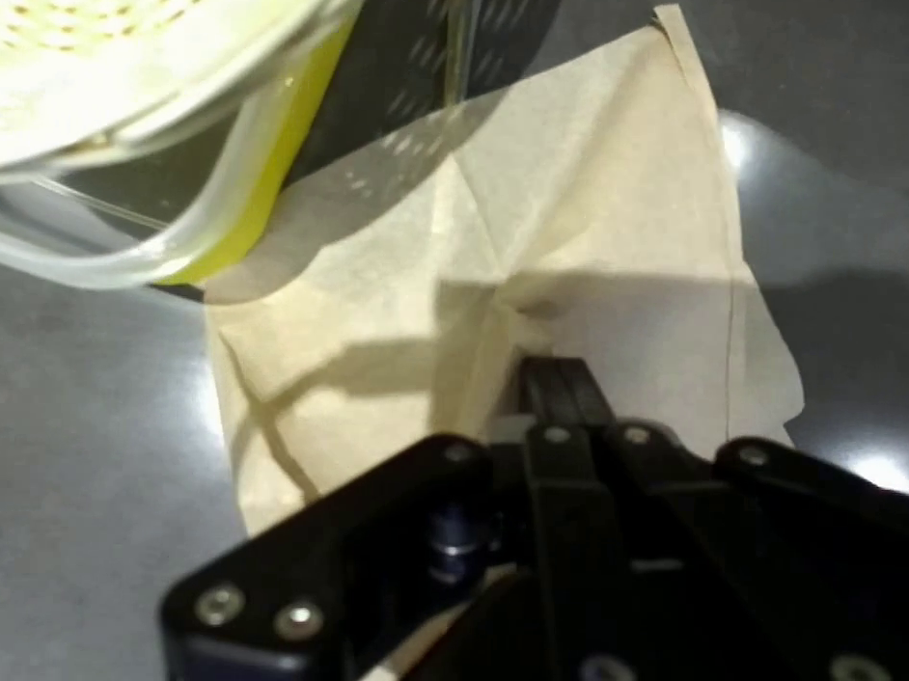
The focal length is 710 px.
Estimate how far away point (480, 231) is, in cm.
21.0
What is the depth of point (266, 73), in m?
0.115
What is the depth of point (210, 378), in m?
0.210
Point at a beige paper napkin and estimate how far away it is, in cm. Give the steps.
Location: (519, 231)
Opposite edges: (216, 377), (737, 217)
Size in pixels = sqrt((737 - 216)^2 + (377 - 217)^2) = 545 px
Physical size: about 16.1 cm
Distance = focal length * physical size / size in pixels = 710 * 16.1 / 545 = 21.0 cm
